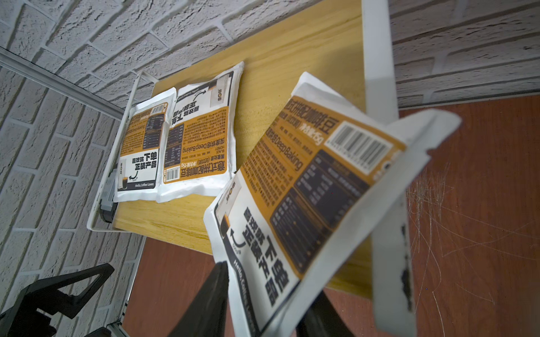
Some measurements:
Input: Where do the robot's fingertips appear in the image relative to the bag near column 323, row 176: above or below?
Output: below
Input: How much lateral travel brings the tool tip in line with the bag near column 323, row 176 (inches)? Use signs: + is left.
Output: -1.0
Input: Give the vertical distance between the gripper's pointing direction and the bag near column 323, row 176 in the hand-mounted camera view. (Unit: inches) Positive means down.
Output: -2.0
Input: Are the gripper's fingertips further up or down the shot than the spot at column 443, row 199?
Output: down
